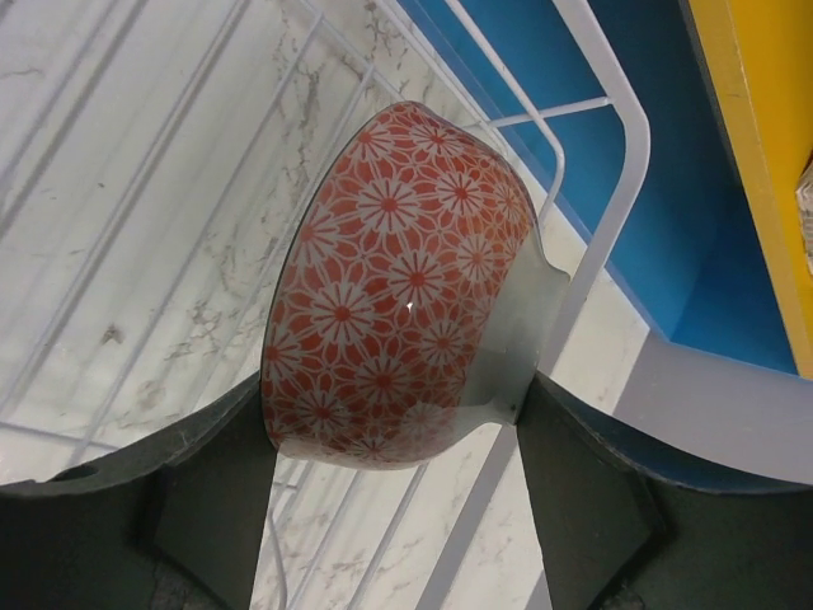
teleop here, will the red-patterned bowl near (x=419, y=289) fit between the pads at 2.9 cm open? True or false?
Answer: False
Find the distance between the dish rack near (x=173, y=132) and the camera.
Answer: 19.8 cm
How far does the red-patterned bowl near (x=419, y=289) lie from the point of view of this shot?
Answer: 10.4 cm
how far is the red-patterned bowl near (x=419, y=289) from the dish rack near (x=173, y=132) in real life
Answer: 15.0 cm
